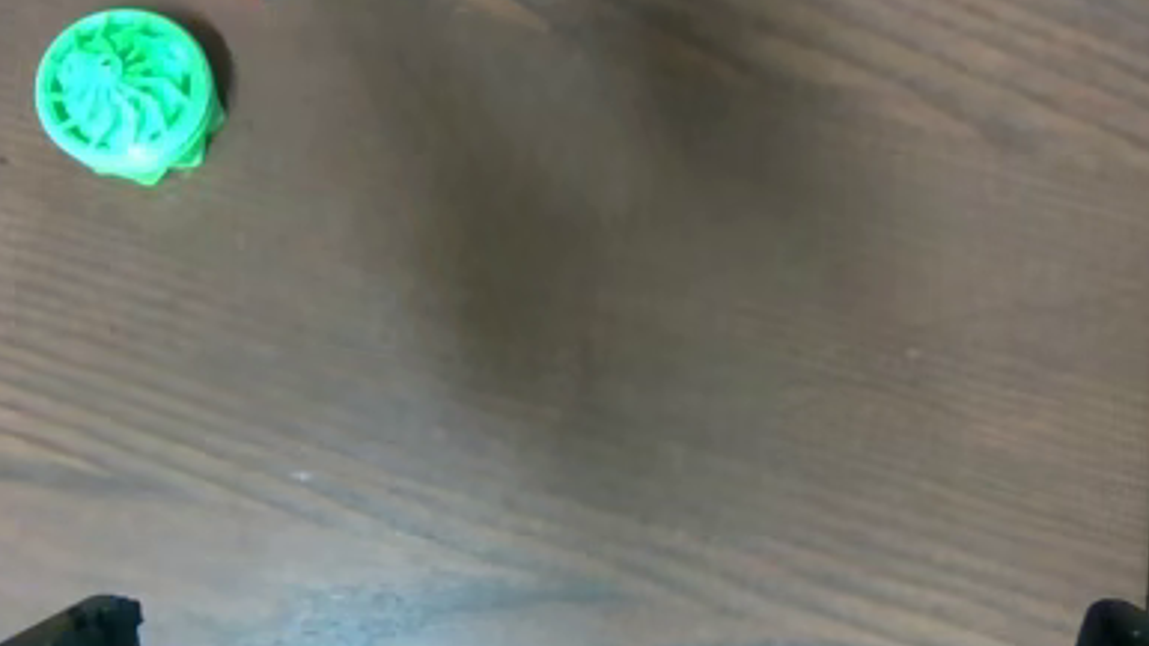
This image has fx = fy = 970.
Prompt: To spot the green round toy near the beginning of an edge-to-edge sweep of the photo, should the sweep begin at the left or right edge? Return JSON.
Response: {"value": "left"}

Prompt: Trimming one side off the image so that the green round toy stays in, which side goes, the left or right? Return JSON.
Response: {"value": "right"}

